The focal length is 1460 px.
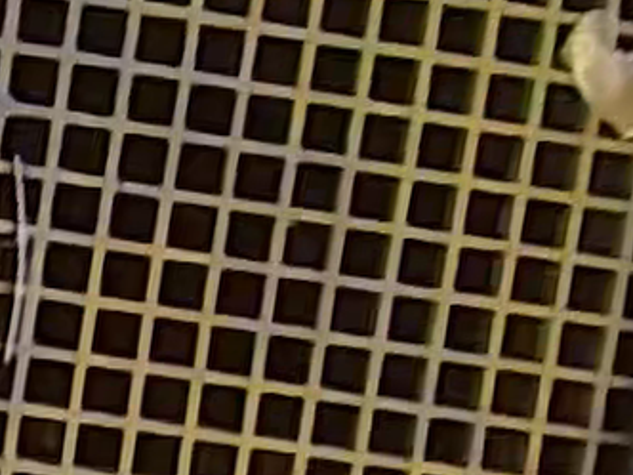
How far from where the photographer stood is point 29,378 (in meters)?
0.894

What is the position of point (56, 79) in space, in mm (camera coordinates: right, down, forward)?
(-158, -97, 887)

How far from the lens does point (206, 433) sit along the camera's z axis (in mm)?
914

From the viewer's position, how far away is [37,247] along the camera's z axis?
89.1cm

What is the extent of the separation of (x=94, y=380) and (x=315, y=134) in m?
0.207

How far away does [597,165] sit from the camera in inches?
37.08

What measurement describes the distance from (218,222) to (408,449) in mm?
189

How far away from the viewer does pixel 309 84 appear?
0.912m

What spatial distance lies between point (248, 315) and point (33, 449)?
0.160 metres

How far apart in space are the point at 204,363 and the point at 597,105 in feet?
0.960

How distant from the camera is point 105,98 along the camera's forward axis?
892 millimetres

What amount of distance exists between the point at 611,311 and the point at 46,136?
1.225 feet

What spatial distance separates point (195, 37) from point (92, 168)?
10.2cm

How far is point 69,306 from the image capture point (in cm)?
89.8

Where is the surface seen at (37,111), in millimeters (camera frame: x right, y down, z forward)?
(-170, -77, 887)

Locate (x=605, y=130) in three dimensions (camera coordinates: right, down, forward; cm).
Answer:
(17.9, -6.6, 93.6)

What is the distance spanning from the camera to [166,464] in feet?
2.994
